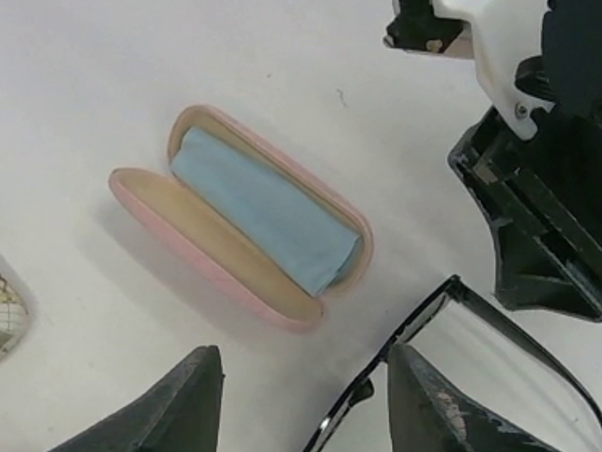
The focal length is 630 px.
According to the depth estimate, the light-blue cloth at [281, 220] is 40.1 cm from the camera.
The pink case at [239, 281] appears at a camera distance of 35.7 cm.
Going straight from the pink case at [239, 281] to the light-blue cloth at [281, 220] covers 6.2 cm.
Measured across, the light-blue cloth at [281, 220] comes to 4.5 cm.
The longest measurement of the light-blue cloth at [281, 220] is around 13.5 cm.
